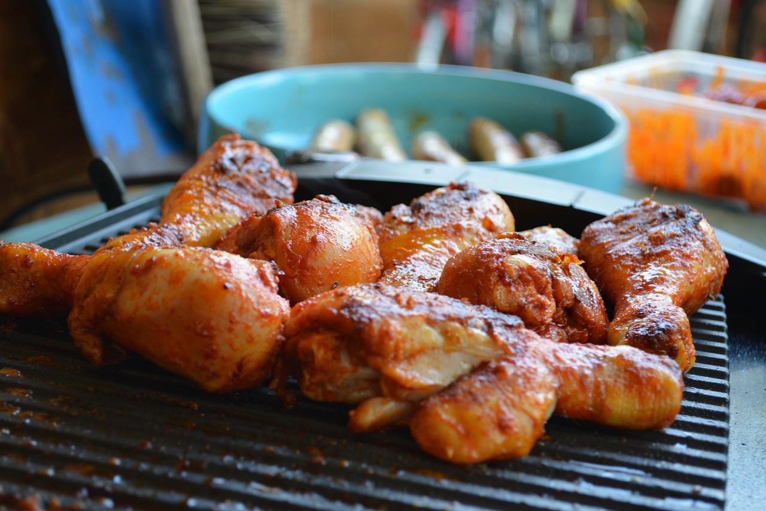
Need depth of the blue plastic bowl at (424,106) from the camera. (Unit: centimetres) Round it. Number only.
69
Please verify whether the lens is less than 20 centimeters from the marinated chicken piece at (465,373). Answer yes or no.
No
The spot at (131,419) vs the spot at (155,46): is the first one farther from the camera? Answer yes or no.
No
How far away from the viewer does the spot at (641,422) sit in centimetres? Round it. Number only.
30
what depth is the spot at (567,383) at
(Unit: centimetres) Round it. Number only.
30
